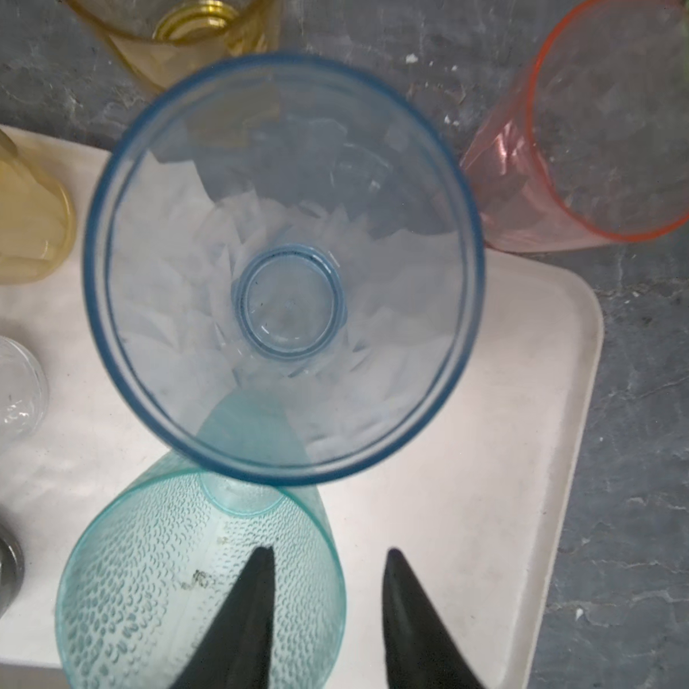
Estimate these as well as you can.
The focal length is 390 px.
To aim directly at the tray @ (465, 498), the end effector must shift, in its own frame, down.
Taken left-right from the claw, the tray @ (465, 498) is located 3.4 in to the right.
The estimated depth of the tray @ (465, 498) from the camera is 9.3 in.
